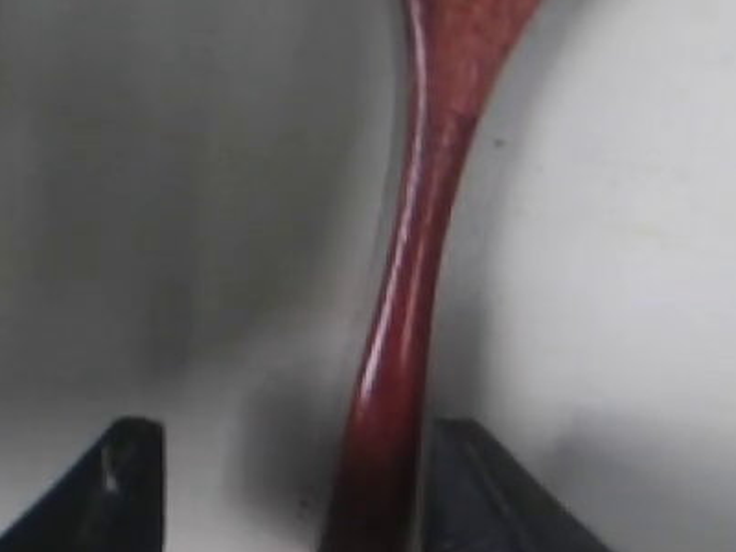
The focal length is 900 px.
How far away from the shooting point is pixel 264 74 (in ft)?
0.446

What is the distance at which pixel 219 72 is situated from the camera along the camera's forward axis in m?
0.136

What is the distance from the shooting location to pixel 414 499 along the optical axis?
0.137 metres

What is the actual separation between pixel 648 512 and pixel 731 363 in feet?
0.085

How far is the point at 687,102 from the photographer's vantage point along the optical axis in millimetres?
137

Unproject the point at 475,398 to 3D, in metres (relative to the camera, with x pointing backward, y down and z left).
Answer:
(-0.142, 0.019, -0.016)

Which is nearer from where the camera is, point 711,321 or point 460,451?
point 460,451

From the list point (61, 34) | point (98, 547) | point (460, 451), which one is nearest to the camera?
point (98, 547)

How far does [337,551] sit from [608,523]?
4.2 cm

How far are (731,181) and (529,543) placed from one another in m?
0.075

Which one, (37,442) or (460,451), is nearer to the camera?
(460,451)

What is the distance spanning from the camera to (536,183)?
0.454 feet

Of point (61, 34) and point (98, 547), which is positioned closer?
point (98, 547)

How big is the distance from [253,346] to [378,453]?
2.6cm

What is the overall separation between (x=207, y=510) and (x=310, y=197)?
0.171ft

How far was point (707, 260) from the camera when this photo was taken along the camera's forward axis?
0.459ft

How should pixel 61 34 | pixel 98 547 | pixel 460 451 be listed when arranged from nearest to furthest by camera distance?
pixel 98 547, pixel 460 451, pixel 61 34

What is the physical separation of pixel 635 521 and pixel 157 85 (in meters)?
0.099

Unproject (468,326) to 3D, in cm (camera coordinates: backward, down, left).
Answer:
(-14.1, 0.8, -1.5)

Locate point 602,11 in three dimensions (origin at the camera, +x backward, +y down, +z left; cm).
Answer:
(-13.6, -3.9, -3.4)

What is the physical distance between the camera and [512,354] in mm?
141

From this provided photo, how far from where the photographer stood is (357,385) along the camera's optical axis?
13.3cm

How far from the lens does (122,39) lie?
0.135m
